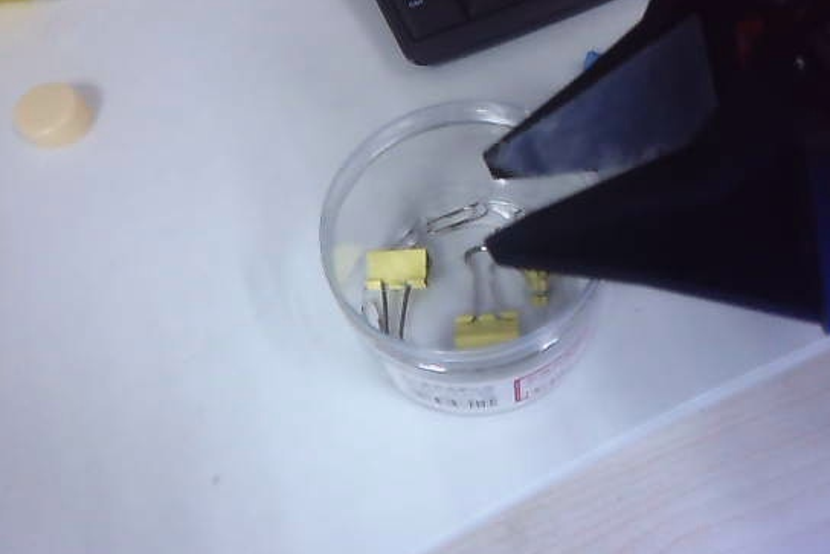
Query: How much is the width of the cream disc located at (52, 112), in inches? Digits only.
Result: 1.3
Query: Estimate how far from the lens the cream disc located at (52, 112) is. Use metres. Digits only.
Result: 0.335
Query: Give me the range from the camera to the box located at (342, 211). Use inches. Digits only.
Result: 9.6
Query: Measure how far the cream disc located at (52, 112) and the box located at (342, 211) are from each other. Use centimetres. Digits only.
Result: 18.9
